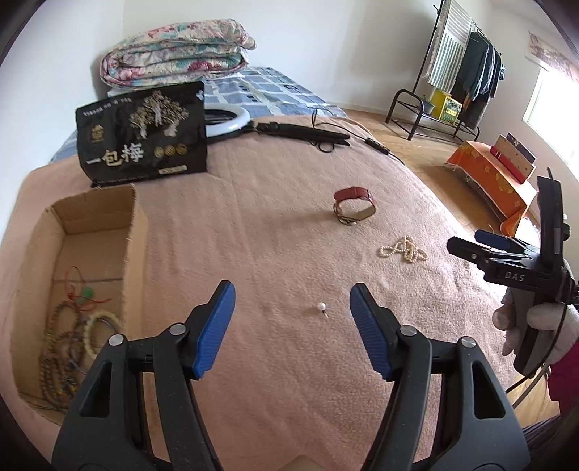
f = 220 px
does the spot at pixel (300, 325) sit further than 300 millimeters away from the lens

No

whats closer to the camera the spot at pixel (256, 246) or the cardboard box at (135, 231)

The cardboard box at (135, 231)

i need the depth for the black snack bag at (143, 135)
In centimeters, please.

Approx. 26.9 centimeters

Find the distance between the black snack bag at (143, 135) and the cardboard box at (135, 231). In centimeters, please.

Approx. 18.3 centimeters

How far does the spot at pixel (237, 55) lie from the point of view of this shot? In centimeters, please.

Approx. 80.0 centimeters

